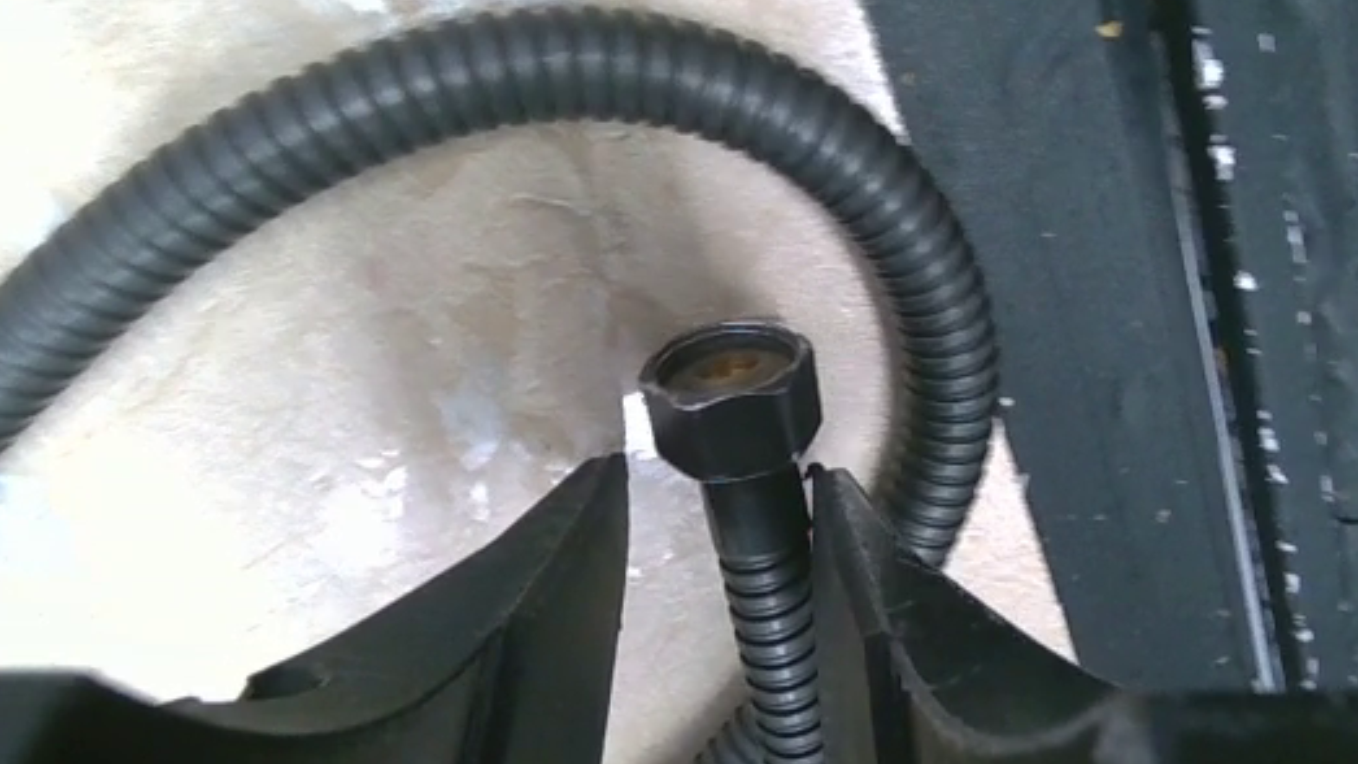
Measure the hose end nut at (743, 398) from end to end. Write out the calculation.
Physical span ~ 2.3 cm
Edge pixels: (649, 422), (816, 381)
Span in the image = sqrt((816 - 649)**2 + (422 - 381)**2) = 172 px
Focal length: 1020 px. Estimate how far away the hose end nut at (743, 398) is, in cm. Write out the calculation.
Depth = focal length * physical span / span in the image = 1020 * 2.3 / 172 = 13.6 cm
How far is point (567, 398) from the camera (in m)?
0.149
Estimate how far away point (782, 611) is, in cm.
14.9
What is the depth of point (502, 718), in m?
0.079
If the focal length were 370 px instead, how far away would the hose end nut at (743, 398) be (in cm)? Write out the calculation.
Depth = focal length * physical span / span in the image = 370 * 2.3 / 172 = 4.9 cm
